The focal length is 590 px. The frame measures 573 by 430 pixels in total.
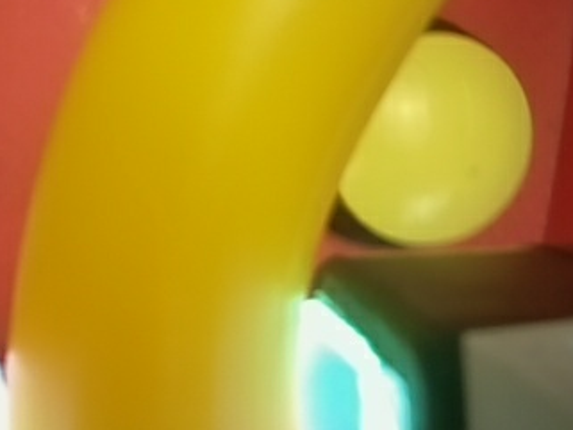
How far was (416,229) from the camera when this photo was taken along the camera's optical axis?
207 mm

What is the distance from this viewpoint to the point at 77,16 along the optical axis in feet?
0.638

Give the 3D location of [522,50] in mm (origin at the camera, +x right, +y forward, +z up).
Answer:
(90, 238, 62)

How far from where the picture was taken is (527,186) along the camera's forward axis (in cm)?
25.0

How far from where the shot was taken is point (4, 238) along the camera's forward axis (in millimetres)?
205

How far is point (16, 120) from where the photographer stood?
19.7cm

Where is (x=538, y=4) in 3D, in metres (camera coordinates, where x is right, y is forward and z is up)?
(0.097, 0.235, 0.080)

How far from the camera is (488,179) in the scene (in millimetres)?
204

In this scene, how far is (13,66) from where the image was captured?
19.3 centimetres

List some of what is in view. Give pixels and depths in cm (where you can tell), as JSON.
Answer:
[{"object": "yellow button", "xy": [445, 141], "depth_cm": 19.7}, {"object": "banana", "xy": [231, 148]}]

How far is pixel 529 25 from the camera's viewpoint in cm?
23.6
